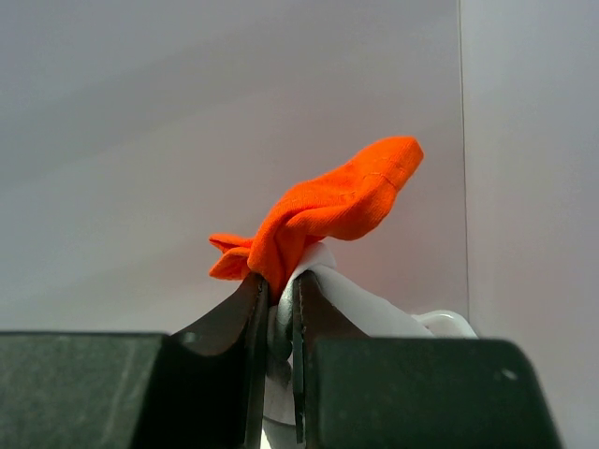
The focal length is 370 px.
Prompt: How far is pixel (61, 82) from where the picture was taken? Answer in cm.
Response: 29.5 cm.

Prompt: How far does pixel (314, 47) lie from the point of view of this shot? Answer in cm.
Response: 30.8 cm.

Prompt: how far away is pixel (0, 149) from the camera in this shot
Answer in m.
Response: 0.321 m.

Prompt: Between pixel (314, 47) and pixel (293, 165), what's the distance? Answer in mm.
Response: 113 mm.

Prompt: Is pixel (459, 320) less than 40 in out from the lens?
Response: Yes.

